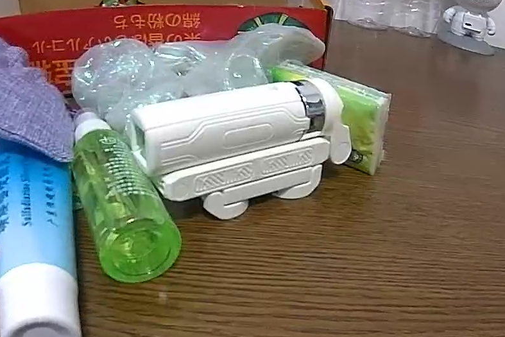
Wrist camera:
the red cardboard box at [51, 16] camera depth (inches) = 11.5
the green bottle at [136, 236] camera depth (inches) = 6.9
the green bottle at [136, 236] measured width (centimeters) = 3.1
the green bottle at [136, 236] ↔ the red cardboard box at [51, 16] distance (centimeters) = 20.8
